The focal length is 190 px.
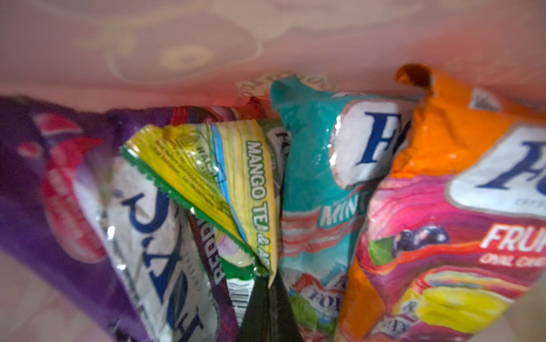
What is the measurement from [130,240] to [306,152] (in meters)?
0.065

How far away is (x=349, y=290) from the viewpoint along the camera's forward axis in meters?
0.081

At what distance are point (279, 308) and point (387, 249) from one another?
0.045 metres

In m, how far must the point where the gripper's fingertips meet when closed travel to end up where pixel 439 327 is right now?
0.089

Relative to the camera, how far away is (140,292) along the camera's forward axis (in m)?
0.065

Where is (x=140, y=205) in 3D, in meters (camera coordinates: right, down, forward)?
(-0.043, 0.011, 0.064)

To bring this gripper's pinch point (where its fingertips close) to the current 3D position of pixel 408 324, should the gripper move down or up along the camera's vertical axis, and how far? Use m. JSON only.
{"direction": "down", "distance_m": 0.020}

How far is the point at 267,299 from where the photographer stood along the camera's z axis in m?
0.073

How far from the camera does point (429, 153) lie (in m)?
0.056

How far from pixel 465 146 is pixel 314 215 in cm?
5.0

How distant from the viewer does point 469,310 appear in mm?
90

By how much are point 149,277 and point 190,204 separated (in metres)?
0.027

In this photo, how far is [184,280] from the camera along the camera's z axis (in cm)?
8.0

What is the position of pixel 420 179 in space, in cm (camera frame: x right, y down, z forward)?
(4.9, 0.3, 6.2)

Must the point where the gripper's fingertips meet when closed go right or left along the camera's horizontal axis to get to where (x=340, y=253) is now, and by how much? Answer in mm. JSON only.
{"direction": "right", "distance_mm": 29}

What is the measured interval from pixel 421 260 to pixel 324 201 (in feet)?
0.150

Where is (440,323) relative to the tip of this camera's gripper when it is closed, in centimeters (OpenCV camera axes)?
(8.6, 2.1, 0.0)

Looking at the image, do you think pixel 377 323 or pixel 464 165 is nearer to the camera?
pixel 464 165

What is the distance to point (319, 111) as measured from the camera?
63 millimetres

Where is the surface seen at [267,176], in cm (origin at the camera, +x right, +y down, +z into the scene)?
(-0.1, 0.2, 7.4)

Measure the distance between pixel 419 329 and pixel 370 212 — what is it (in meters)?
0.080

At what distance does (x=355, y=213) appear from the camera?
7.4 centimetres

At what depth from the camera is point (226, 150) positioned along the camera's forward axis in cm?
7.2

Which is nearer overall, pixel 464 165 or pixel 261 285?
pixel 464 165

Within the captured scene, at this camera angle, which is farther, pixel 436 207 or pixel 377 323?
pixel 377 323
